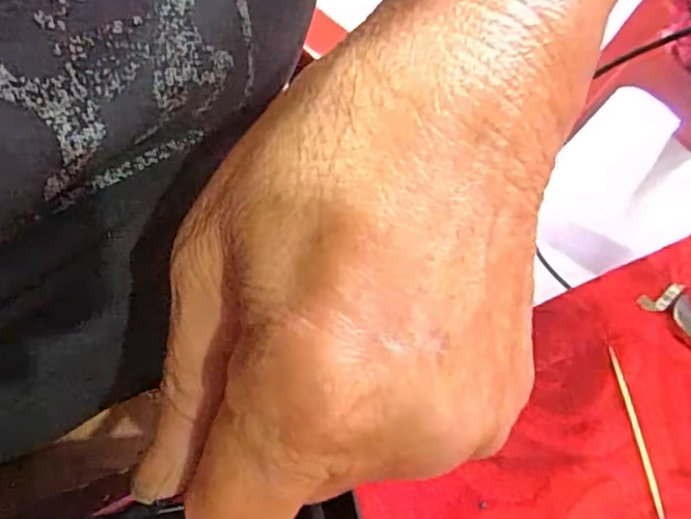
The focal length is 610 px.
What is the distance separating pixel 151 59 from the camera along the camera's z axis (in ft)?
0.547

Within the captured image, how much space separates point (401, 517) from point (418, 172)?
0.409ft

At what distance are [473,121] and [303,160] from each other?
1.30 inches

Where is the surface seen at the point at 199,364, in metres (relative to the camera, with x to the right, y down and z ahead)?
(-0.033, 0.023, 0.131)

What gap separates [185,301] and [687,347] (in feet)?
0.634

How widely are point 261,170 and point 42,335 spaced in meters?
0.098

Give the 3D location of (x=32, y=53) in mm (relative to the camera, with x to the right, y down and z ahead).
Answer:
(-77, -50, 144)

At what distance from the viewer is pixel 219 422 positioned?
0.387ft

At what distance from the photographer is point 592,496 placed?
205mm

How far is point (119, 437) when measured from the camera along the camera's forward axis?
217 millimetres

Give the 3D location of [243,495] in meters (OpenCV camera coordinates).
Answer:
(-0.020, 0.046, 0.114)

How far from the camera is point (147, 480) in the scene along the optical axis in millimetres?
135

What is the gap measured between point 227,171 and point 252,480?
64mm

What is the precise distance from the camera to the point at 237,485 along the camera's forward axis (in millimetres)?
114

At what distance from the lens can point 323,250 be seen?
0.372 feet

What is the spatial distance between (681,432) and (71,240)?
0.686 feet

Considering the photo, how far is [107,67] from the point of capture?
159 millimetres

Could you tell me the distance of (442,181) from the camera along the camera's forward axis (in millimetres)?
122
